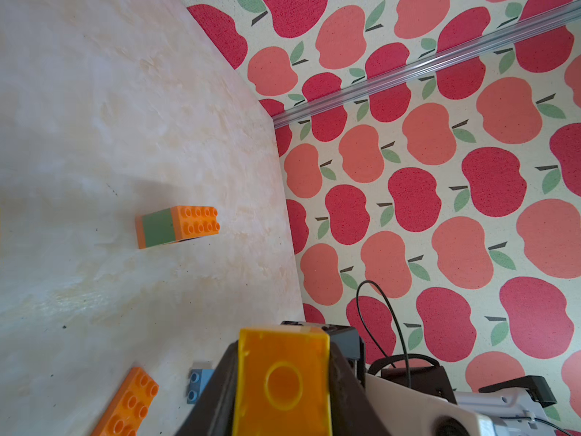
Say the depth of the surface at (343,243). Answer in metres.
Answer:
0.812 metres
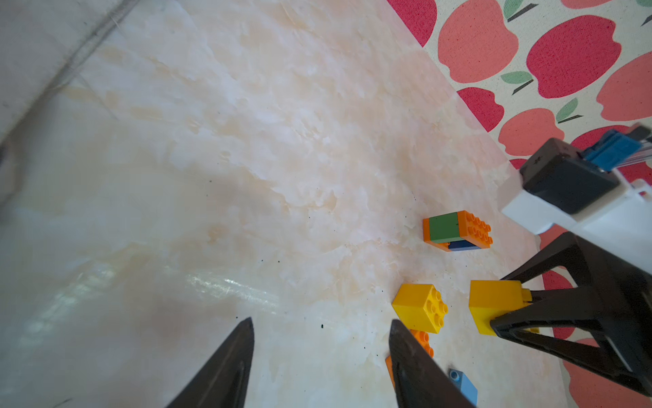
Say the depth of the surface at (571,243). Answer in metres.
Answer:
0.154 metres
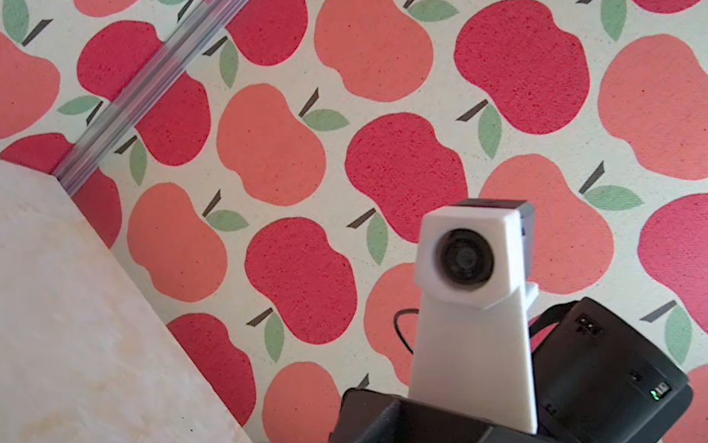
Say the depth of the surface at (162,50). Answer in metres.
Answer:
0.788 metres
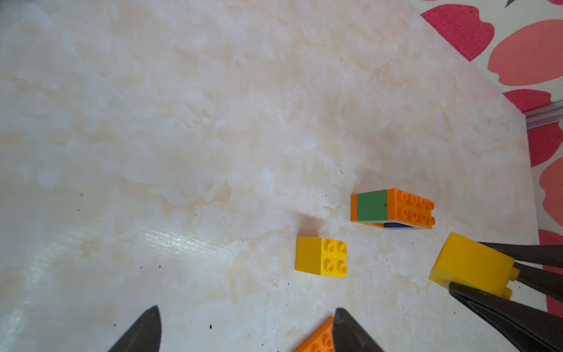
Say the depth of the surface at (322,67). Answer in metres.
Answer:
0.342 metres
